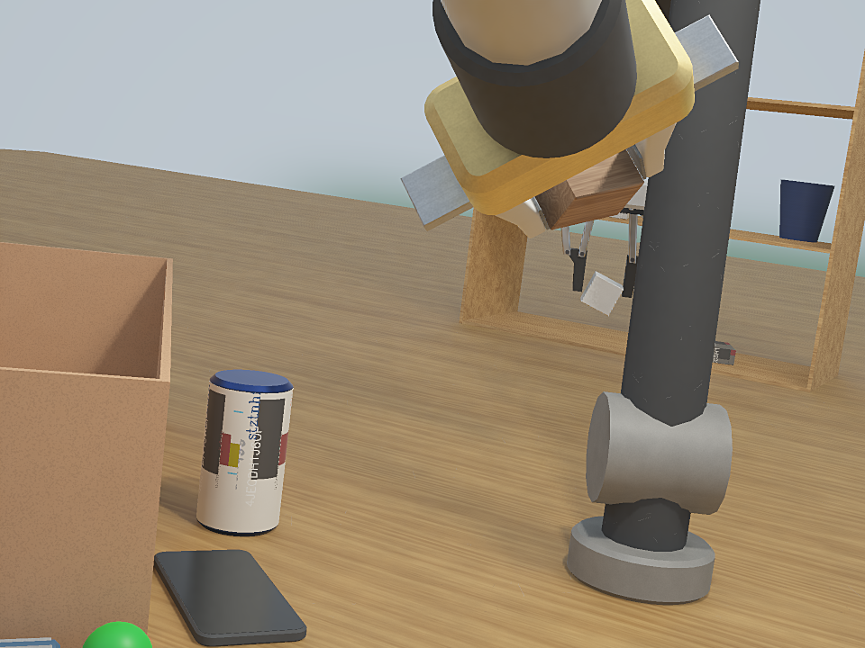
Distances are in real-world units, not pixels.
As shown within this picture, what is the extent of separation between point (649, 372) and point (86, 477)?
1.420 ft

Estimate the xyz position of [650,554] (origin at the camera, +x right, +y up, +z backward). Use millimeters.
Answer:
(165, -176, -931)

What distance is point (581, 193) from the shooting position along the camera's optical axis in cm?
49.7

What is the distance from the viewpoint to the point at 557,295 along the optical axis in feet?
9.48

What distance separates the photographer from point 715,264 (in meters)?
0.93

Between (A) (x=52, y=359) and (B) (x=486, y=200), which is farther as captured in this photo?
(A) (x=52, y=359)

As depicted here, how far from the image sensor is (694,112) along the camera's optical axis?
91.5 cm

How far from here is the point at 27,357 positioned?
1.26 meters

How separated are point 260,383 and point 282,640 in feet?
0.78

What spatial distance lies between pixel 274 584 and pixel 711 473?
0.33 m

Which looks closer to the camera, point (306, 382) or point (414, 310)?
point (306, 382)

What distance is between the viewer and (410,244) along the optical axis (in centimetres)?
379.1

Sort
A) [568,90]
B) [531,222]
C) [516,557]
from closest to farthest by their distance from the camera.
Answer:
1. [568,90]
2. [531,222]
3. [516,557]

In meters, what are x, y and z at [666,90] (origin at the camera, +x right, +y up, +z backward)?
(0.079, 0.079, -0.415)

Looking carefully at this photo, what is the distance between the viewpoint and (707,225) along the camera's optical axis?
92.0 centimetres

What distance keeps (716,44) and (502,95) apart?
0.386ft

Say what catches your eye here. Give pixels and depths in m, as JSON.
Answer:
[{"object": "block", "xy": [592, 193], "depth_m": 0.499}, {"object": "can", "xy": [244, 452], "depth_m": 0.948}]

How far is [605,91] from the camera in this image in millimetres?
382
